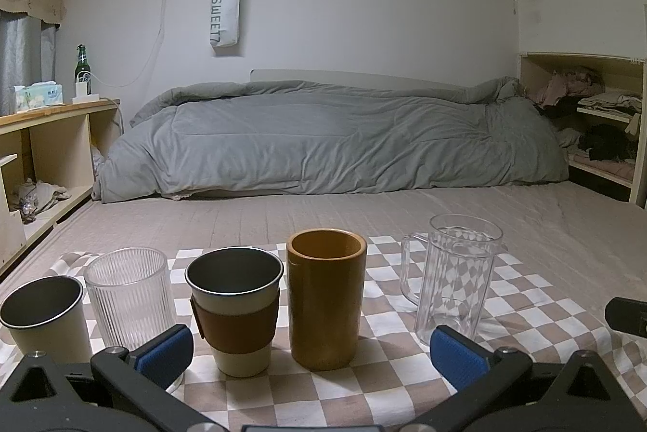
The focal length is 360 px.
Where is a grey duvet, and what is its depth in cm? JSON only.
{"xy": [257, 136], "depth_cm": 110.0}
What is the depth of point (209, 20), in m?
1.208
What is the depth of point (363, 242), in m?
0.314
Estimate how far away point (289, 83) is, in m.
1.330
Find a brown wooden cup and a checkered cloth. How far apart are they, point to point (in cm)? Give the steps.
Brown wooden cup: at (327, 261), depth ≈ 28.5 cm
Checkered cloth: at (391, 382), depth ≈ 31.0 cm
Difference across the image ≈ 13.0 cm
Depth difference = 31.0 - 28.5 = 2.5 cm
Straight-line distance = √(difference across the image² + depth difference²) = √(13.0² + 2.5²) = 13.2 cm
